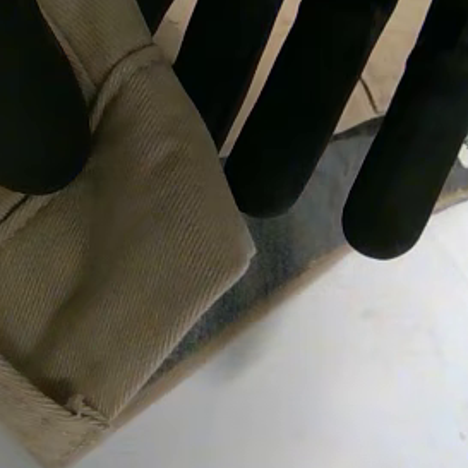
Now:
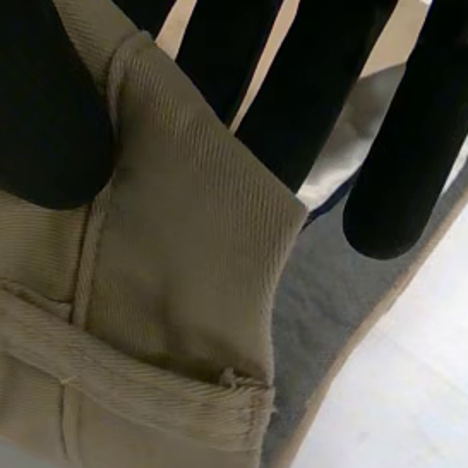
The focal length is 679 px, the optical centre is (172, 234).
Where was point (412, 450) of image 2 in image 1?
[415, 343]
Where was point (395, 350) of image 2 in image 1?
[433, 245]
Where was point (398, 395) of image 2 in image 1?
[421, 288]
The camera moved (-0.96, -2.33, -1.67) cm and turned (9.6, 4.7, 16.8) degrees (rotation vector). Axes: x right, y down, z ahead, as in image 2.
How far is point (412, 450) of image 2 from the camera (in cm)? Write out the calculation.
In image 1: (415, 343)
Lens distortion: small
With the camera's turn undone = (415, 343) rotated by (-9.6, -4.7, -16.8) degrees = (399, 389)
Disparity in y = 389 - 450 = -61 px
Pixels from centre = 389 - 234 = 155 px
Depth = (focal length · move down - pixels from centre · move ahead) / disparity = (679 · (-2.33) - 155 · (-1.67)) / (-61) = (-1582.07 - (-258.85)) / (-61) = -1323.22 / (-61) = 21.7 cm
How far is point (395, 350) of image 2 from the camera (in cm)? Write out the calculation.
In image 1: (433, 245)
Lens distortion: small
With the camera's turn undone = (433, 245) rotated by (-9.6, -4.7, -16.8) degrees = (382, 290)
Disparity in y = 290 - 350 = -60 px
Pixels from centre = 290 - 234 = 56 px
Depth = (focal length · move down - pixels from centre · move ahead) / disparity = (679 · (-2.33) - 56 · (-1.67)) / (-60) = (-1582.07 - (-93.52)) / (-60) = -1488.55 / (-60) = 24.8 cm
